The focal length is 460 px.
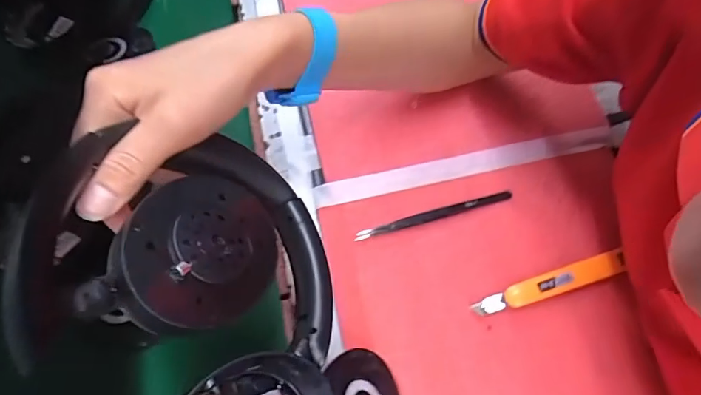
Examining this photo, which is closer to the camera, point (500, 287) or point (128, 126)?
point (128, 126)

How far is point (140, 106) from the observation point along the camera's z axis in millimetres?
227

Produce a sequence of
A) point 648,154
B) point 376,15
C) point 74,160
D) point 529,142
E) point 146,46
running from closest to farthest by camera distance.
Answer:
point 74,160 → point 648,154 → point 376,15 → point 529,142 → point 146,46

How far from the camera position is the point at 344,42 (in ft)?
0.985

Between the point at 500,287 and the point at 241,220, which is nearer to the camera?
the point at 241,220

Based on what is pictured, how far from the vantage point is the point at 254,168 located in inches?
10.81

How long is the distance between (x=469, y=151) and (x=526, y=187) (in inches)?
2.22

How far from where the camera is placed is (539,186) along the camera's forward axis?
1.295 ft

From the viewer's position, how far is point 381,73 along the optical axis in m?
0.333

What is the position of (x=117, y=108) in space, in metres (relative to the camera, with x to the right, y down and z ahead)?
(-0.114, -0.044, 0.227)

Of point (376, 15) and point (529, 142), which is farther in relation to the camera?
point (529, 142)

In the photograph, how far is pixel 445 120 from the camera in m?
0.420

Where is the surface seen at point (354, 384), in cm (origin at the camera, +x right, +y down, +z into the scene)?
(0.2, 10.9, 27.0)

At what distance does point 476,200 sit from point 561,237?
0.249 feet

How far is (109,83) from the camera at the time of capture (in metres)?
0.225

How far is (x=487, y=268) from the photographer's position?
364 millimetres

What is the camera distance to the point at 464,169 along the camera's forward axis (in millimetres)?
403

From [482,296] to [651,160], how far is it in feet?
0.489

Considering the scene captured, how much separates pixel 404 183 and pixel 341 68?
123 mm

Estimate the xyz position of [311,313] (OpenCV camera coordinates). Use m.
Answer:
(-0.022, 0.064, 0.257)

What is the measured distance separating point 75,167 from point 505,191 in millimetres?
314

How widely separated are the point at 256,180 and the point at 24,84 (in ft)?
1.030

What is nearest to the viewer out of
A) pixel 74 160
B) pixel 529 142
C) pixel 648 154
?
pixel 74 160
